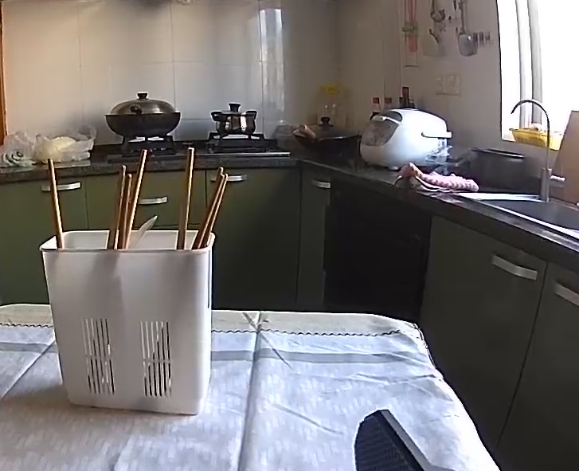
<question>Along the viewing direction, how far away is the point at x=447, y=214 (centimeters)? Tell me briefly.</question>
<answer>The range from the camera to the point at x=447, y=214 is 115 centimeters.</answer>
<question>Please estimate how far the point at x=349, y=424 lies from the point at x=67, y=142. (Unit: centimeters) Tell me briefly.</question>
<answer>The distance from the point at x=349, y=424 to the point at x=67, y=142 is 190 centimeters.</answer>
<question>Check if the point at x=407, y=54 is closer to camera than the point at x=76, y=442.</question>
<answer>no</answer>
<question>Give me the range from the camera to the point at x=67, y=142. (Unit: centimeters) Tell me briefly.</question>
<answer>In camera coordinates, the point at x=67, y=142 has a depth of 193 centimeters.</answer>
